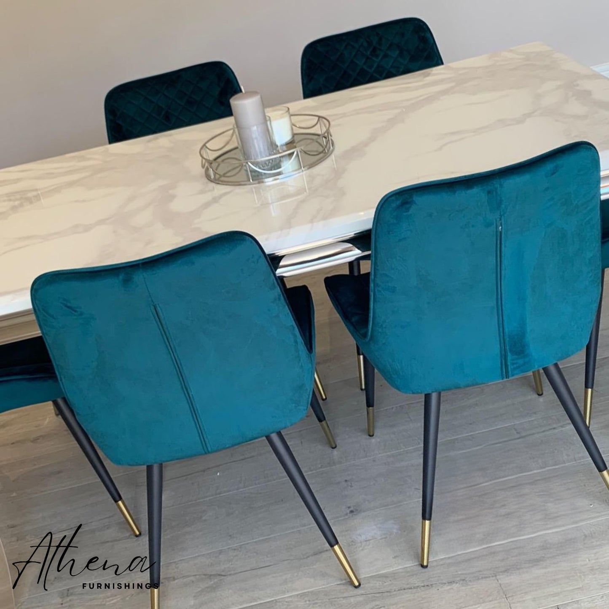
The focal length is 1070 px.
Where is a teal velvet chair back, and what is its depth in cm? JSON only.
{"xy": [178, 349], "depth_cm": 185.8}
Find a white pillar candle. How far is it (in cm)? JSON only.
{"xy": [251, 124], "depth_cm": 224.9}
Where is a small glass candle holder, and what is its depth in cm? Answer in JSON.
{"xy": [281, 127], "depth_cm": 232.3}
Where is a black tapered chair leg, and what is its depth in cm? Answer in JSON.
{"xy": [429, 469], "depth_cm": 210.1}
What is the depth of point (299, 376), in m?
1.972
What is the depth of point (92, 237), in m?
2.137
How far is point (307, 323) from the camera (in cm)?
217.8
